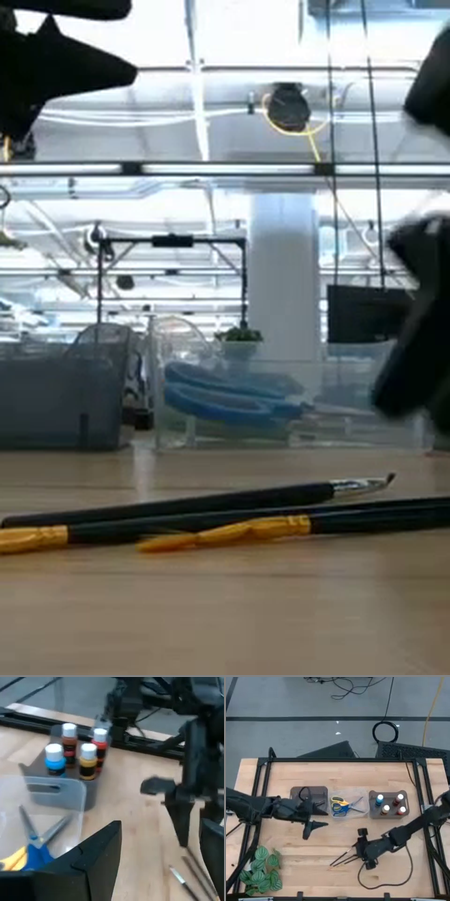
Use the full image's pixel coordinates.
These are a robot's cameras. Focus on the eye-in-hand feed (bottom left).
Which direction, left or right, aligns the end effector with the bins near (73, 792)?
Left
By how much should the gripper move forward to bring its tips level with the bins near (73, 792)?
23.2 centimetres
